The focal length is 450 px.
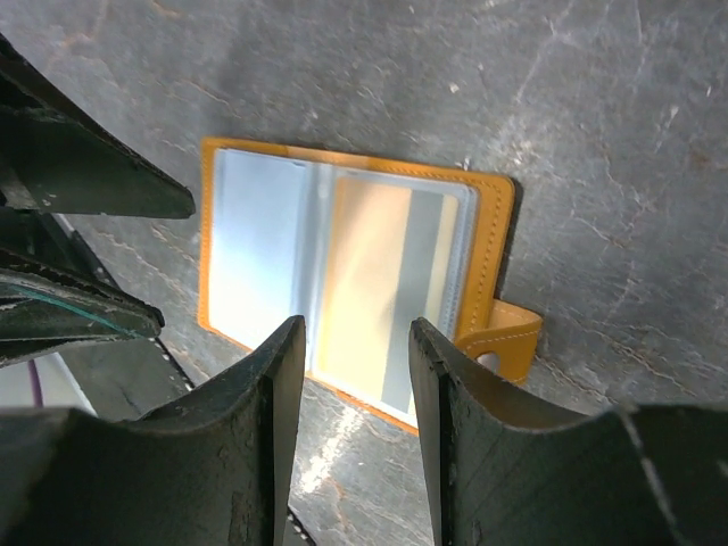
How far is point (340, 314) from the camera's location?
0.187 meters

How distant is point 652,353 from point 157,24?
0.928ft

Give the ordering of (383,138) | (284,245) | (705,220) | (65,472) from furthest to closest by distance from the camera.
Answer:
(284,245)
(383,138)
(705,220)
(65,472)

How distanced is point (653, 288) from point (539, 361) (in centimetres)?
4.1

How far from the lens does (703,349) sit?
0.403ft

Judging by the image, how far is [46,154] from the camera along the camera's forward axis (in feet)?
0.547

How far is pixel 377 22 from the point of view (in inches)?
6.59

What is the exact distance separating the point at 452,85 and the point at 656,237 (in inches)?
3.20

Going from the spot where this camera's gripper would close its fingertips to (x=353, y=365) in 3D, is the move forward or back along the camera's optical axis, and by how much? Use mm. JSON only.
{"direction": "forward", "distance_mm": 38}

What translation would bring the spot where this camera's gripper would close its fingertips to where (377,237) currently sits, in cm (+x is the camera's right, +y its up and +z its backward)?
(0.8, 3.2, -2.3)

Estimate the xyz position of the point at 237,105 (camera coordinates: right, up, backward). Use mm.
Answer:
(-61, 83, -218)

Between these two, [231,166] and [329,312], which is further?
[231,166]

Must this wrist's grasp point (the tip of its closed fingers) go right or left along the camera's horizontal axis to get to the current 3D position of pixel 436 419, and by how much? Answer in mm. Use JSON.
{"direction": "right", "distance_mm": 18}

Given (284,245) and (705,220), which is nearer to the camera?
(705,220)

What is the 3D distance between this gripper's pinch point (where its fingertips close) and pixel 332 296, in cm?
4.1

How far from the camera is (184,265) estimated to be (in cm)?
26.3

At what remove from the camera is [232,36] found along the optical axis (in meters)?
0.214

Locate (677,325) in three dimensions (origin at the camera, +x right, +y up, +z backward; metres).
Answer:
(0.090, -0.015, -0.126)

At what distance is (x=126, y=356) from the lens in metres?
0.317

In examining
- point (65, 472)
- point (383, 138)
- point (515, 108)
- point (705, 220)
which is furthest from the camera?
point (383, 138)

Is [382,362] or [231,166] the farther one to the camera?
[231,166]

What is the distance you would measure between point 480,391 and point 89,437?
6.7cm

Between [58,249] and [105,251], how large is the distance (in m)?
0.055

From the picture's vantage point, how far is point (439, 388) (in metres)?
0.089

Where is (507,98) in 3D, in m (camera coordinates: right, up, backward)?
(0.047, 0.057, -0.144)

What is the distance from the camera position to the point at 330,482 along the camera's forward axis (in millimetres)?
217

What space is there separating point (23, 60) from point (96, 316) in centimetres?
9.8
